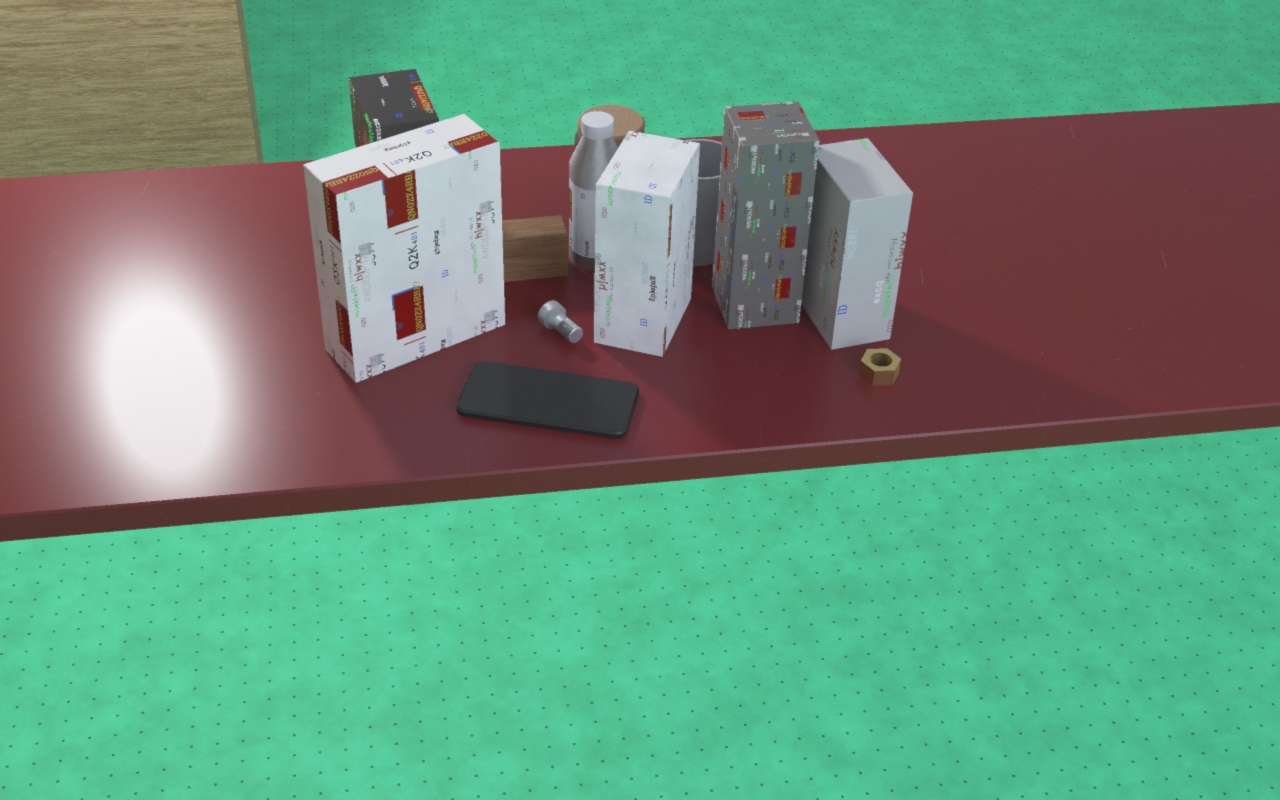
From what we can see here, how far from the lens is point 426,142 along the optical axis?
1.392m

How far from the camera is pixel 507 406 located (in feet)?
4.646

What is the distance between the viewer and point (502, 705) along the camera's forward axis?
7.370ft

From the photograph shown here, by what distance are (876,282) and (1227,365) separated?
1.111 ft

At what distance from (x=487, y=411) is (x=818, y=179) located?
1.188 ft

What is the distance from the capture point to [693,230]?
1.505 m

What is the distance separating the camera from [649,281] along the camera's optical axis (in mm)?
1441

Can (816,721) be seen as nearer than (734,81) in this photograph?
Yes

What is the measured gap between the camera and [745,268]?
1.483 m

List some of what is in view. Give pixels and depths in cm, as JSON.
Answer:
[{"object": "box", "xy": [855, 244], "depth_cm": 143.4}]

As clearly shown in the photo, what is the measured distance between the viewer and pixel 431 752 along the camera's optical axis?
218.1 centimetres

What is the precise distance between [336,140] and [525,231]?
1956mm

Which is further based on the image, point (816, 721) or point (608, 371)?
point (816, 721)

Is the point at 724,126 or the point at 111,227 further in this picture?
the point at 111,227

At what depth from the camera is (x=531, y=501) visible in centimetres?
256.5

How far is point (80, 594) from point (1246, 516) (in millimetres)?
1794

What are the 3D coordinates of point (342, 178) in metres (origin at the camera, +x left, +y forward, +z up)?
(0.245, 1.344, 0.183)

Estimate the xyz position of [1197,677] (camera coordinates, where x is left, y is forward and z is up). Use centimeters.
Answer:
(-79.4, 232.1, -39.5)
